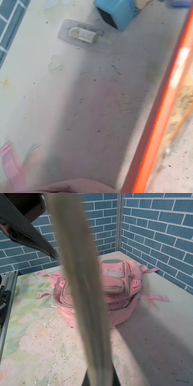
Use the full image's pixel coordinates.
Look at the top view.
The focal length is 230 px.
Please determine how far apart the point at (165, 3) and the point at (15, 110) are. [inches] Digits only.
14.5
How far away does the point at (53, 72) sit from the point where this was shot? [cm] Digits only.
49.9
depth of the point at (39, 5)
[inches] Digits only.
23.2
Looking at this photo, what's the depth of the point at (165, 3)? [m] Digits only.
0.436
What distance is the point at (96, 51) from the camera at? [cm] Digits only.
46.2
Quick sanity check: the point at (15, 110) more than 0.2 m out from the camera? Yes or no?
Yes
